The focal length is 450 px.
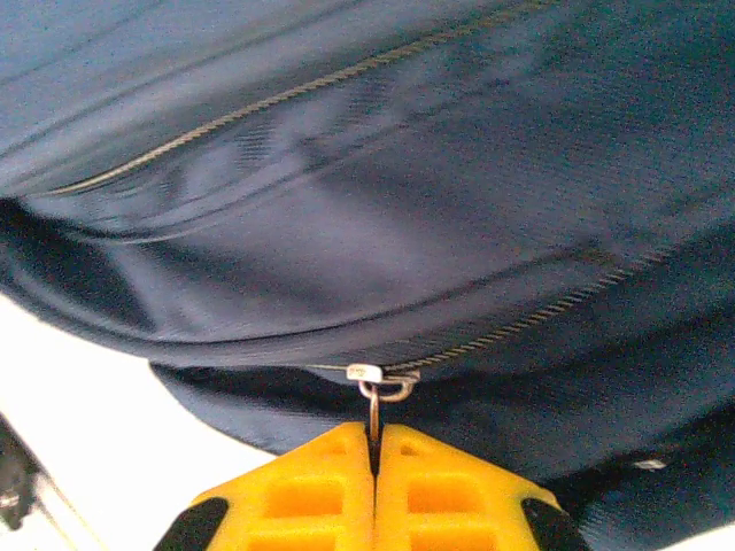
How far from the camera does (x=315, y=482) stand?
0.232 feet

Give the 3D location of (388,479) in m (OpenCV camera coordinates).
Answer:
(0.003, 0.031, 0.069)

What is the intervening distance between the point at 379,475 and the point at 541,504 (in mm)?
24

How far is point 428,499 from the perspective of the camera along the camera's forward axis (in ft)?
0.24

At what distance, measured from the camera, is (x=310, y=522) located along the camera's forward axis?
0.192ft

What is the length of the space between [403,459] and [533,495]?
2.1 cm

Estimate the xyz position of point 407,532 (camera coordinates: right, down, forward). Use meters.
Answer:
(0.005, 0.032, 0.057)

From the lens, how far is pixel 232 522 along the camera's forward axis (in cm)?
5.8

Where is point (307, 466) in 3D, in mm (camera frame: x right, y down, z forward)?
(-10, 30, 73)

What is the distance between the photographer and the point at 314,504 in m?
0.07

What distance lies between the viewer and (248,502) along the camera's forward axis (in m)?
0.06

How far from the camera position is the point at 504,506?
62 mm

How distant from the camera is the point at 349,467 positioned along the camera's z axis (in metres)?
0.07

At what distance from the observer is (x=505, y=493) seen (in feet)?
0.21
